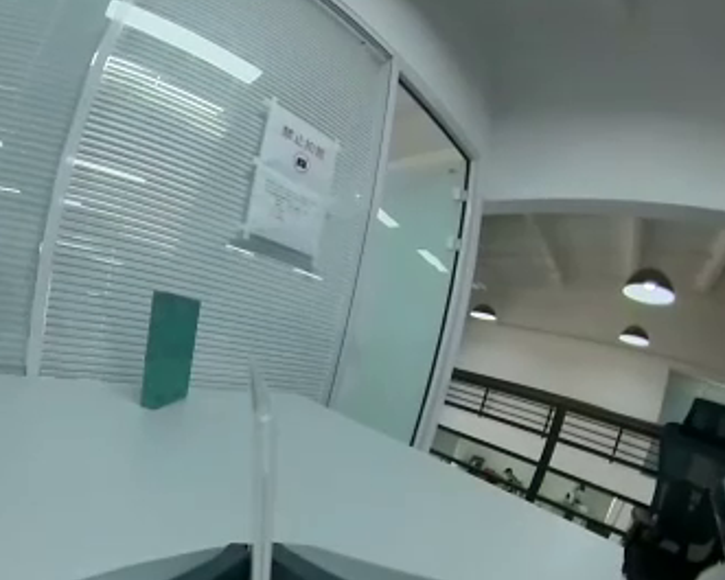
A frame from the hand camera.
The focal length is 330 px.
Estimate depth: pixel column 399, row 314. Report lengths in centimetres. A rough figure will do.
179 centimetres.
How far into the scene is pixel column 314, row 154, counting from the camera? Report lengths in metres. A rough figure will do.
1.24 metres.
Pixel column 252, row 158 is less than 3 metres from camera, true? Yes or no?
Yes.
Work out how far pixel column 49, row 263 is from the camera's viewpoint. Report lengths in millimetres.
580 millimetres.
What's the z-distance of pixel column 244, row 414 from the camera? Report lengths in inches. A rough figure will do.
28 inches.
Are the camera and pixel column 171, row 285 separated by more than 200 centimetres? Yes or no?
No.
